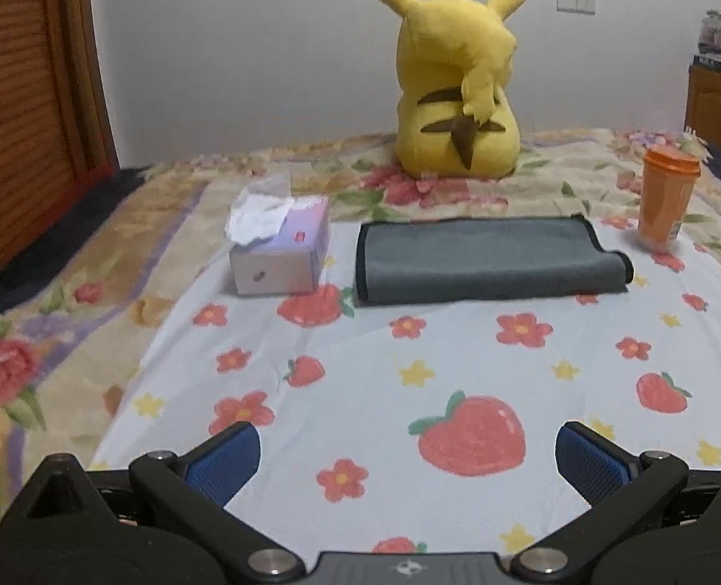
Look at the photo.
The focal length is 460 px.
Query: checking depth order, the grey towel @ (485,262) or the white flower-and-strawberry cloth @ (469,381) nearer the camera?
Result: The white flower-and-strawberry cloth
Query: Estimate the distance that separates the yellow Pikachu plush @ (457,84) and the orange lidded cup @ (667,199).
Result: About 0.422 m
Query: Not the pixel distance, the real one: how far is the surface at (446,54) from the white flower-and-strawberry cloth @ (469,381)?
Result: About 0.589 m
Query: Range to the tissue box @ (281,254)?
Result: About 0.468 m
